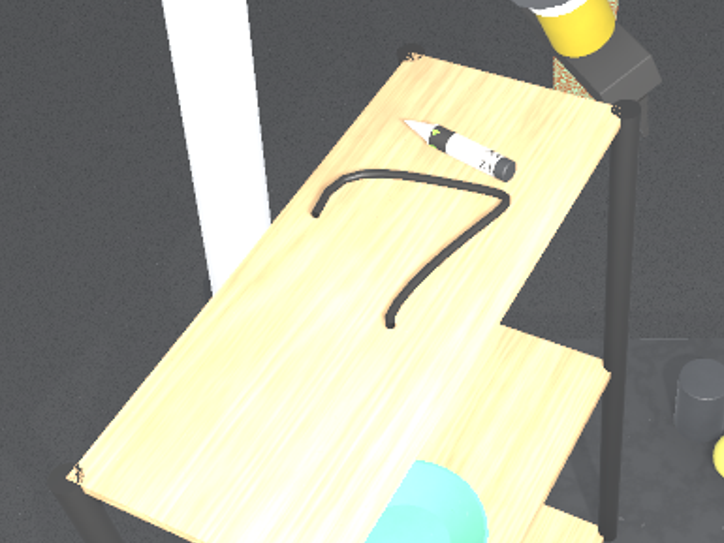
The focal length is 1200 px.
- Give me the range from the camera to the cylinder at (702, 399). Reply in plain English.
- In camera coordinates, the cylinder at (702, 399) has a depth of 1.26 m.
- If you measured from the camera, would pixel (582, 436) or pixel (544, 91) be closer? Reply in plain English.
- Of pixel (582, 436) and pixel (544, 91), the shallower in depth is pixel (544, 91).
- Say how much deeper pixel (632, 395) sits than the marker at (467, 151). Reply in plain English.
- Relative to the marker at (467, 151), pixel (632, 395) is further back by 0.57 m.
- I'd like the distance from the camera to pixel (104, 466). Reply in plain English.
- The z-distance from the camera to pixel (104, 466) is 0.69 m.
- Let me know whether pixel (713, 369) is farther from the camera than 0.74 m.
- Yes
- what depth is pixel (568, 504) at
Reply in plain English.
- The estimated depth of pixel (568, 504) from the camera is 1.29 m.
